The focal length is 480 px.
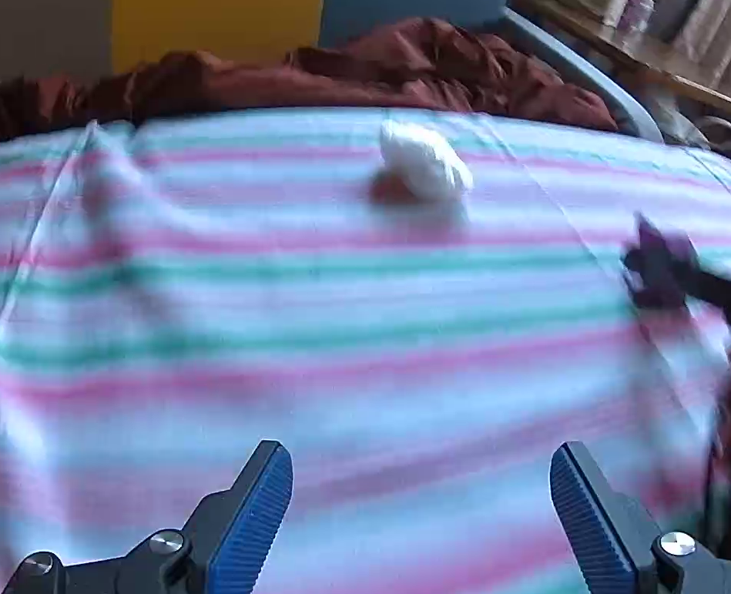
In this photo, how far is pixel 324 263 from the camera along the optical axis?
249 millimetres

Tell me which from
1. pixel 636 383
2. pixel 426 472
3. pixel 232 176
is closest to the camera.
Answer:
pixel 426 472

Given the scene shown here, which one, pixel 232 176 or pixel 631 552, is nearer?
pixel 631 552

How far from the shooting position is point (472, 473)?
0.586 feet

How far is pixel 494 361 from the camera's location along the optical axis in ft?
0.729

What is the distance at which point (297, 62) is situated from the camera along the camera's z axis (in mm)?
532

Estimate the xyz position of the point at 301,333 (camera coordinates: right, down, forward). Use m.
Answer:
(-0.029, 0.017, 0.214)

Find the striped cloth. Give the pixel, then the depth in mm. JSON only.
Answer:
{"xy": [276, 335], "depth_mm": 211}

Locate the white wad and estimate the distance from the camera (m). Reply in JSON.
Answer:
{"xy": [421, 158], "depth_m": 0.290}

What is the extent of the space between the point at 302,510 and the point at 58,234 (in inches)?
8.23

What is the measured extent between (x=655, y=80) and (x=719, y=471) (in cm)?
87.9

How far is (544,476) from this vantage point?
7.11 inches

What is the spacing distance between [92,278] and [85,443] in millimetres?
92

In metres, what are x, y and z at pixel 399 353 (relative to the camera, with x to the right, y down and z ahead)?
(0.015, 0.026, 0.216)

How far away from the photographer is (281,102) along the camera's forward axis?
14.62 inches

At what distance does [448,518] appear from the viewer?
0.163m

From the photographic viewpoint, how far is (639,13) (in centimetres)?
103.9

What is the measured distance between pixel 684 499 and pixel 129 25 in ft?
3.090

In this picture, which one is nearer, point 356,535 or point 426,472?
point 356,535
